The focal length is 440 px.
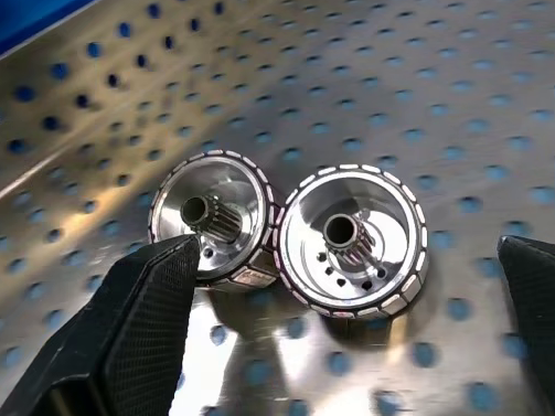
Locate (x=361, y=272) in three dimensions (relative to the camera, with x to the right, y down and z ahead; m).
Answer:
(0.021, 0.016, 0.105)

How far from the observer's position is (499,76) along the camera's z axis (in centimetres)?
15.1

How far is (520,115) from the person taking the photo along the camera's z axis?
0.450 ft

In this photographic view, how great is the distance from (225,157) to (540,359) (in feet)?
0.29

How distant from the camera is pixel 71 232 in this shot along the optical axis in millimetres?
161

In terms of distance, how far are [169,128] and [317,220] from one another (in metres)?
0.09

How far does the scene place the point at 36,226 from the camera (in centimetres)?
16.4

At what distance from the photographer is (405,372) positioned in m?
0.10

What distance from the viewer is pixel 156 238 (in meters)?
0.13

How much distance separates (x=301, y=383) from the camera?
0.11 metres

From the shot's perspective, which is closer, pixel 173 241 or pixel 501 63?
pixel 173 241

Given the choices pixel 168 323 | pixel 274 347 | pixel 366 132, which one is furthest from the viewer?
pixel 366 132

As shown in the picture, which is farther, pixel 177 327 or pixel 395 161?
pixel 395 161

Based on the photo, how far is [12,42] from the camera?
162 mm

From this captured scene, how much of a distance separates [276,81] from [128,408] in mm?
143

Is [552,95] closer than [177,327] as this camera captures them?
No

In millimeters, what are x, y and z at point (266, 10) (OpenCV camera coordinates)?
(-5, -95, 211)

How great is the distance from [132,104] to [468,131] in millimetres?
135

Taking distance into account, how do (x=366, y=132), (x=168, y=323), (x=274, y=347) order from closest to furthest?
(x=168, y=323) → (x=274, y=347) → (x=366, y=132)

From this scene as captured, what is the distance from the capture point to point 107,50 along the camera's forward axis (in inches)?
7.00

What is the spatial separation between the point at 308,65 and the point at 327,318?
0.11 meters

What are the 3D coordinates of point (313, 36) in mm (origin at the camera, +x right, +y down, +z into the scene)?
(16, -75, 191)

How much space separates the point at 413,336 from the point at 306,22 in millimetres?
150
